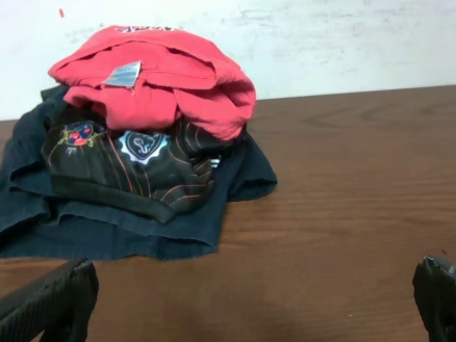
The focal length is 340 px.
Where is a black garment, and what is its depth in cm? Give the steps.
Location: (141, 172)
Edges: (47, 139), (213, 182)
Size in pixels = √((213 - 47)² + (182 - 139)²) = 171 px
Real size ≈ 16.7 cm
Distance = focal length × real size / size in pixels = 340 × 16.7 / 171 = 33.2 cm
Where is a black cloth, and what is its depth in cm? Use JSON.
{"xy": [45, 226], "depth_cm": 32.1}
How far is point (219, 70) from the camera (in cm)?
33.0
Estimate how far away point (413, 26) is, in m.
0.58
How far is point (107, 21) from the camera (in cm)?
51.4
